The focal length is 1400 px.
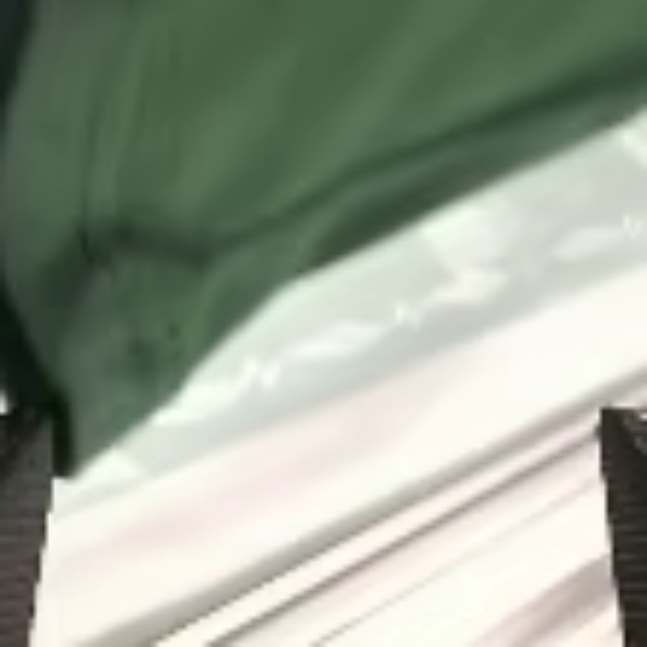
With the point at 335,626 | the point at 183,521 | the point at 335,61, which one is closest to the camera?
the point at 335,61

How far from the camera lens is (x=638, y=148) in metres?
0.279

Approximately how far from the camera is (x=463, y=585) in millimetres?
396

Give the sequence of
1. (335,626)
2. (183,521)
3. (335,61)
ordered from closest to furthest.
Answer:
(335,61)
(183,521)
(335,626)

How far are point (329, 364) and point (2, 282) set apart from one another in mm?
87

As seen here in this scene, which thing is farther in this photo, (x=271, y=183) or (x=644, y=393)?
(x=644, y=393)

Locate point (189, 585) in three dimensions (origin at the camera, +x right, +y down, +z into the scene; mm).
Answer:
(-27, 52, 282)

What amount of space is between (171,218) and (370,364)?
8.2cm

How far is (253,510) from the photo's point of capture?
0.911 feet

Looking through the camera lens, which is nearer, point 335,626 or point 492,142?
point 492,142

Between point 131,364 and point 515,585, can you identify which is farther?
point 515,585

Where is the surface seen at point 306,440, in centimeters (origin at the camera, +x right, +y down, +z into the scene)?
(-0.3, 2.2, 27.2)

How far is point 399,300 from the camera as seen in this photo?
0.257 metres

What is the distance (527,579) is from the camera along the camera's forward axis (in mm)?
434

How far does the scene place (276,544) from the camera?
0.297 meters

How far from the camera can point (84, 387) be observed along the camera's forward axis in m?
0.208

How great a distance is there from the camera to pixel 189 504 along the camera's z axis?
25.8 cm

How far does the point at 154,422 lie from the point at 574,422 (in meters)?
0.165

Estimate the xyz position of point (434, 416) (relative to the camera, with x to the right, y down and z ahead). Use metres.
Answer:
(0.024, 0.020, 0.305)

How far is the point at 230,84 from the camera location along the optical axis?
0.183 meters

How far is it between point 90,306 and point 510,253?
10.4 cm

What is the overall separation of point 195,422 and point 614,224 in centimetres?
10.9

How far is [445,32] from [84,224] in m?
0.063
